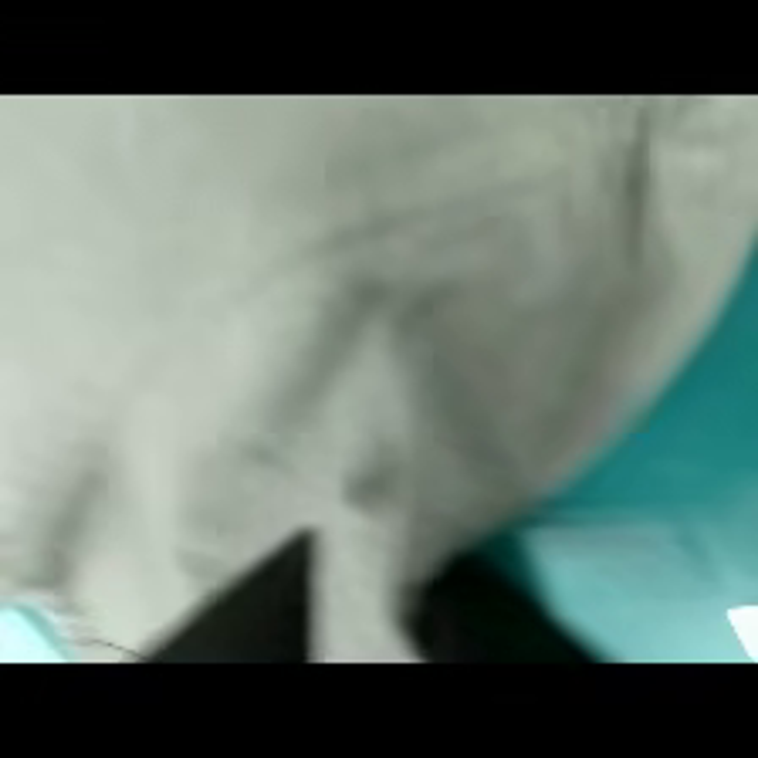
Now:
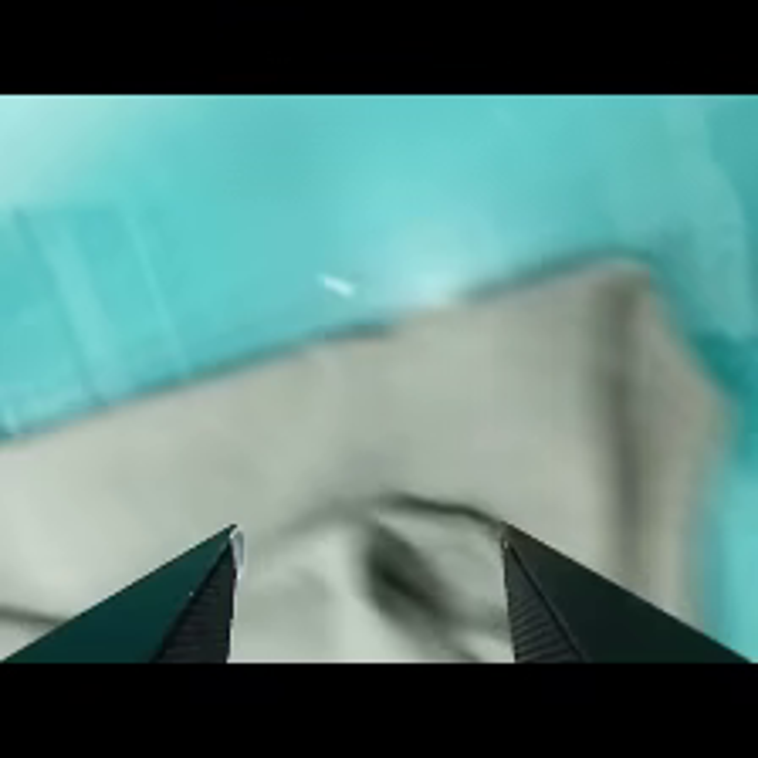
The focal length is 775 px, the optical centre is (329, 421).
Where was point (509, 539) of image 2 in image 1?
on the gripper
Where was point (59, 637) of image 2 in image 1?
on the gripper
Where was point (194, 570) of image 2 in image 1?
on the gripper
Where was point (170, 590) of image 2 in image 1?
on the gripper
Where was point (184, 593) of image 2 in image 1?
on the gripper
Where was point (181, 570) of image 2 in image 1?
on the gripper
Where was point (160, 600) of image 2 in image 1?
on the gripper
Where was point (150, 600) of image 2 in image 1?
on the gripper
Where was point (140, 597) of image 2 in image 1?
on the gripper
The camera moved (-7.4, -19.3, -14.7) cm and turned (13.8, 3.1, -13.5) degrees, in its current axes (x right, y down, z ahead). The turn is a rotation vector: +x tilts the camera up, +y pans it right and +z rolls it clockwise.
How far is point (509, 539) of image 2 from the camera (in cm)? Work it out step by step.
In image 1: it moves with the camera, so can't triangulate
Estimated depth ≈ 18.4 cm
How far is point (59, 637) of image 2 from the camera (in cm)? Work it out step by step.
In image 1: it moves with the camera, so can't triangulate
Estimated depth ≈ 13.5 cm
